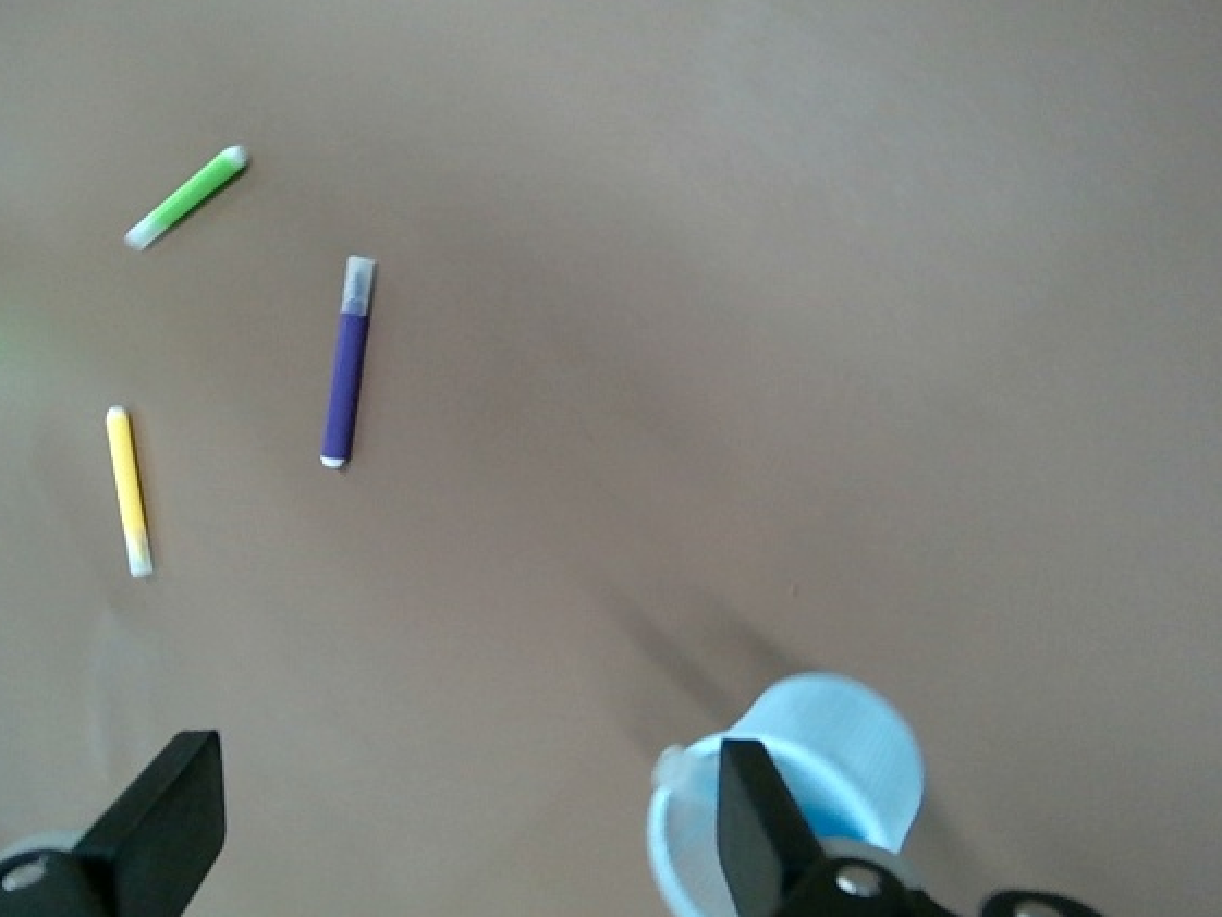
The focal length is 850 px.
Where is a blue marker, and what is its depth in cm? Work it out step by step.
Location: (351, 332)
Edge pixels: (334, 468), (362, 258)
Span in the image = √((362 − 334)² + (468 − 258)²) = 212 px
Actual span ≈ 13.1 cm
Distance = focal length × actual span ÷ span in the image = 850 × 13.1 ÷ 212 = 52.5 cm
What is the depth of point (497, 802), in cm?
48.3
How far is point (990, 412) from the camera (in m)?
0.343
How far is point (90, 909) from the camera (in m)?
0.103
